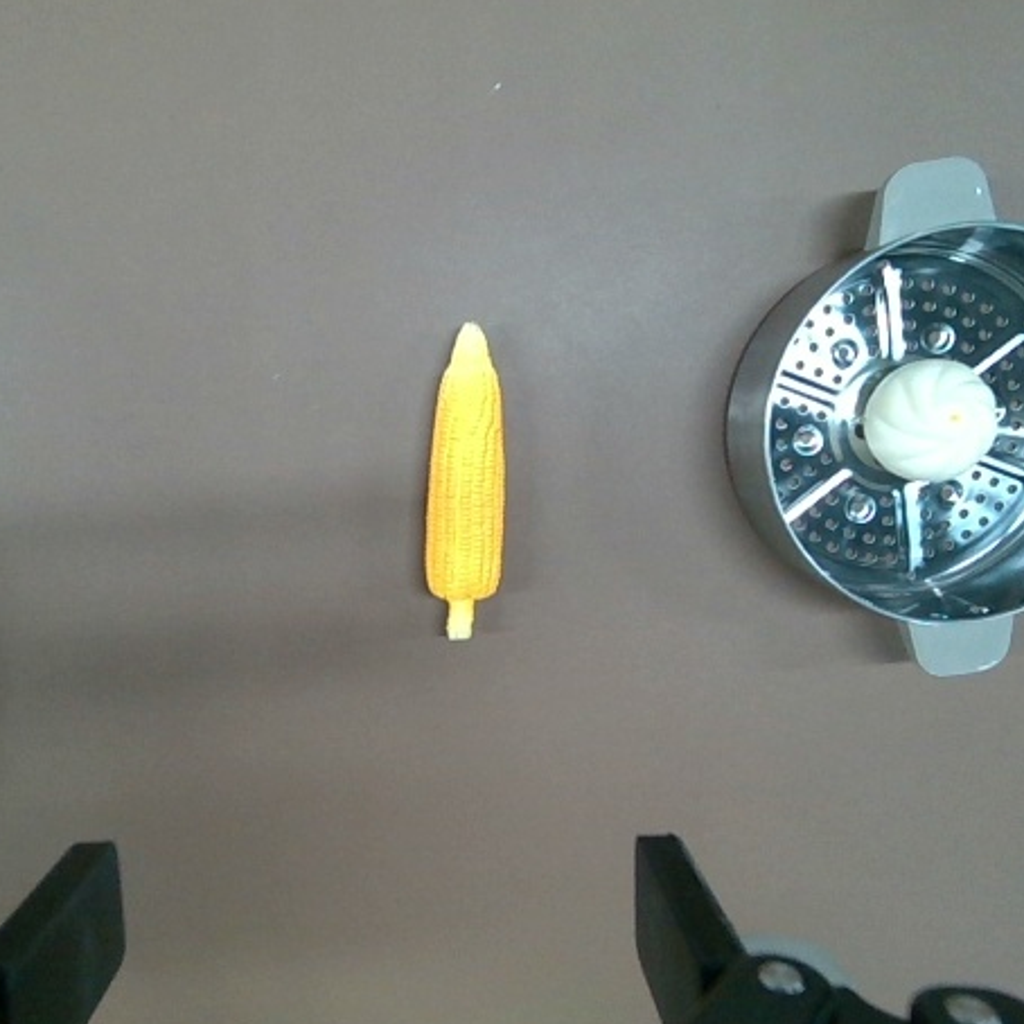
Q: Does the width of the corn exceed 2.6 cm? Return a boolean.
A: True
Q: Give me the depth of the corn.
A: 56.7 cm.
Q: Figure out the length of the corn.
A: 20.9 cm.
